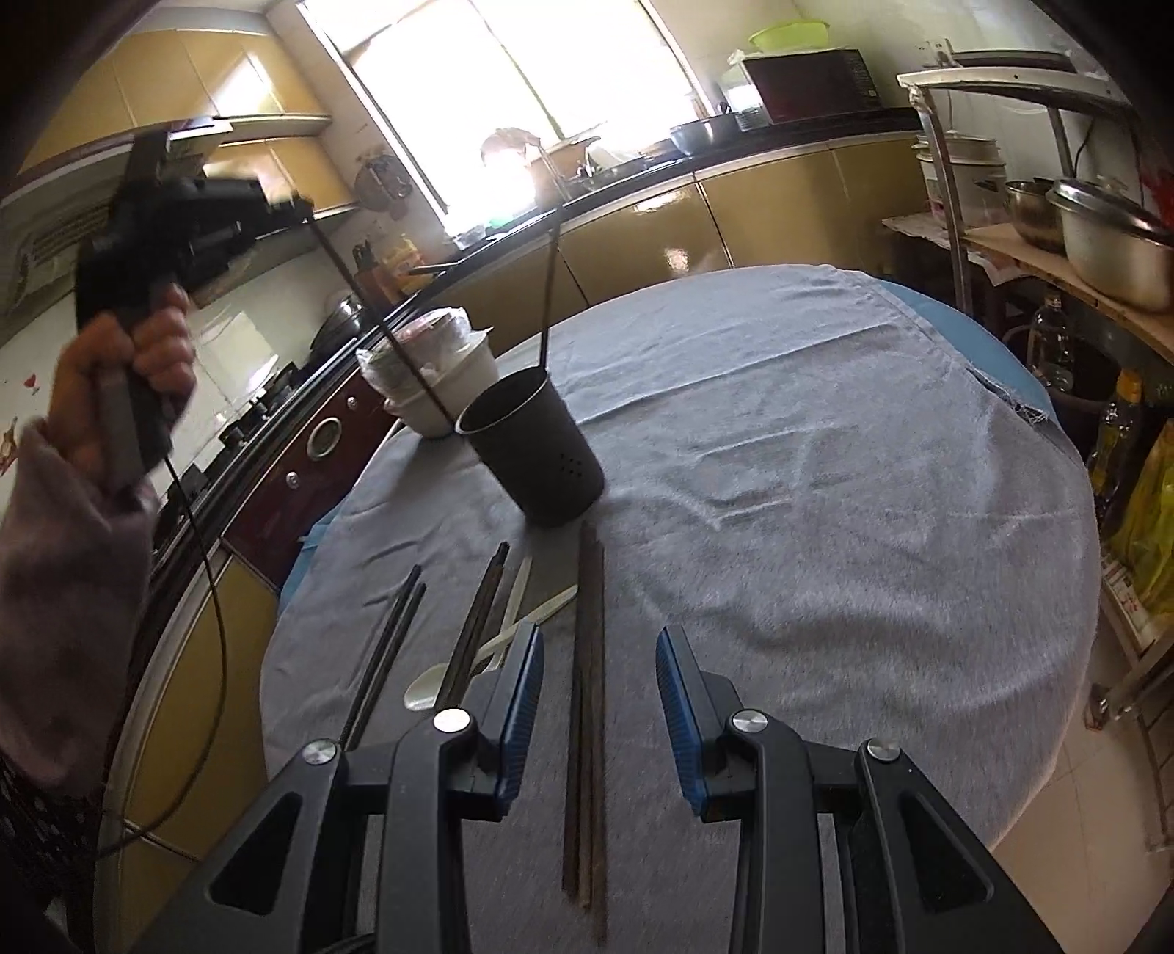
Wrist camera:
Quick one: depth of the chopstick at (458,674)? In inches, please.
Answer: The chopstick at (458,674) sits about 11.0 inches away.
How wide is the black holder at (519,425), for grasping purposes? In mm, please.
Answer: About 71 millimetres.
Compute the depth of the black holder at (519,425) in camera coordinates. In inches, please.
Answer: 11.6 inches, roughly.
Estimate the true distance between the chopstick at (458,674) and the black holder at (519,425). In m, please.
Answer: Approximately 0.172 metres.
